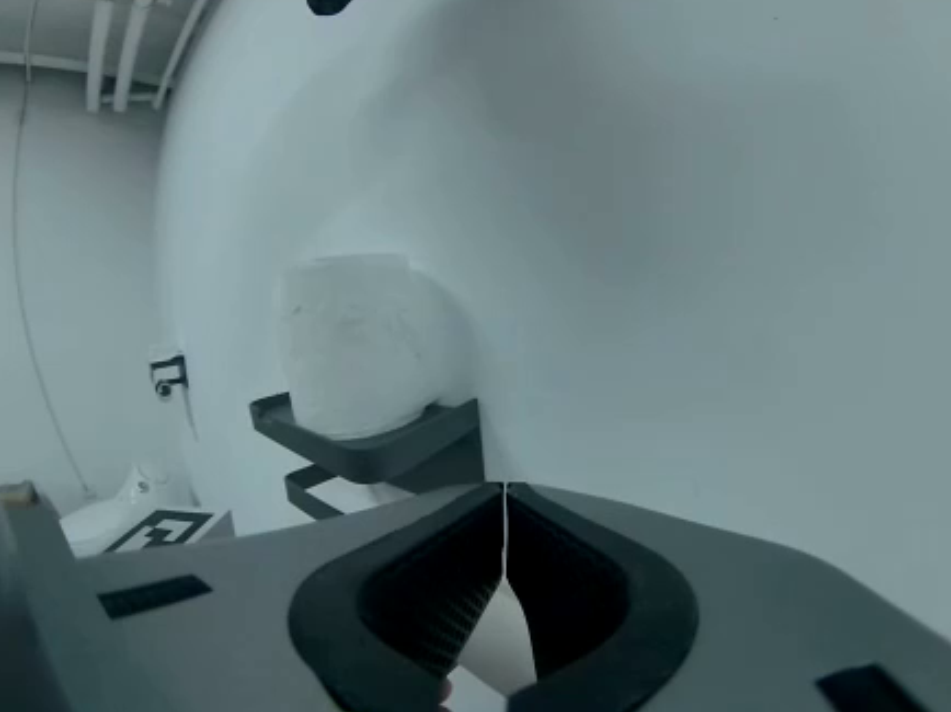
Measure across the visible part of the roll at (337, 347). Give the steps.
Actual size ≈ 9.8 cm
Edges: (284, 352), (435, 339)
Size in the image = sqrt((435 - 284)^2 + (352 - 339)^2) = 152 px
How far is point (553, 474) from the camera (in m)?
0.20
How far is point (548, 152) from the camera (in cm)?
18.5
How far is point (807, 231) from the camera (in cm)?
12.4
